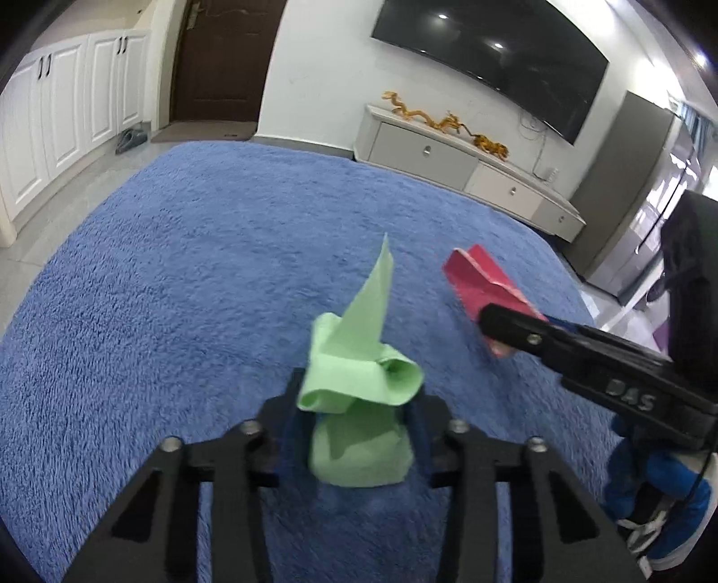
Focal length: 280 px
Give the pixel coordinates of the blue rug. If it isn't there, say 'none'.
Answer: <180, 269>
